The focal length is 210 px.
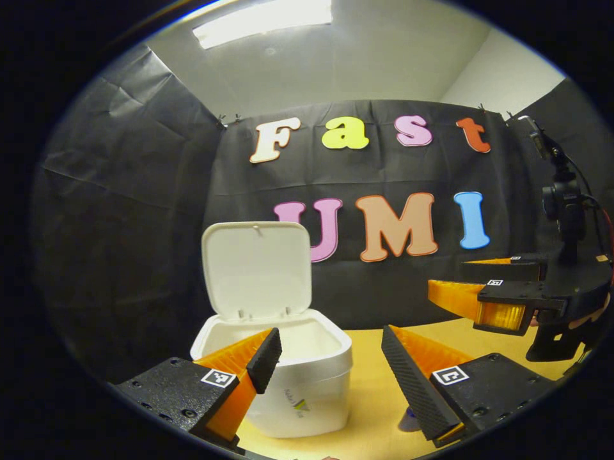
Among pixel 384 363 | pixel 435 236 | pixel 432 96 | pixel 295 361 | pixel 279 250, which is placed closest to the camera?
pixel 295 361

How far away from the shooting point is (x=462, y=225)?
688 mm

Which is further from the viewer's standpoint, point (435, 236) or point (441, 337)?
point (435, 236)

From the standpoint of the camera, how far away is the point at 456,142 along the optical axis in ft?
2.294

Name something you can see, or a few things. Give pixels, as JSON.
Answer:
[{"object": "rectangular fluorescent light panel", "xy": [261, 16]}]

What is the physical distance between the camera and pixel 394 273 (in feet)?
2.552

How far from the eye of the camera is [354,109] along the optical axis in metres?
0.892

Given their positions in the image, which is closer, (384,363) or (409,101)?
(384,363)

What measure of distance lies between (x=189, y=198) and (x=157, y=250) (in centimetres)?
34.1

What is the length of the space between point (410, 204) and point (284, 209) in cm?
56.5

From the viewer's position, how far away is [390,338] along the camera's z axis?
4.59 inches

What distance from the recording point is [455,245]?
0.697m

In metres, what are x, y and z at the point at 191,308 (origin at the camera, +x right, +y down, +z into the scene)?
(-0.554, 0.411, 0.773)

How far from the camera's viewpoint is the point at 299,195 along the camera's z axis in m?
0.918

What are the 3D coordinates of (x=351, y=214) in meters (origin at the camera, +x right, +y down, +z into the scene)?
(0.189, -0.073, 0.844)

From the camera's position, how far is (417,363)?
0.241 ft

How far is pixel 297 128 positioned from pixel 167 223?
0.826 m

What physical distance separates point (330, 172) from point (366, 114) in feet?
1.429
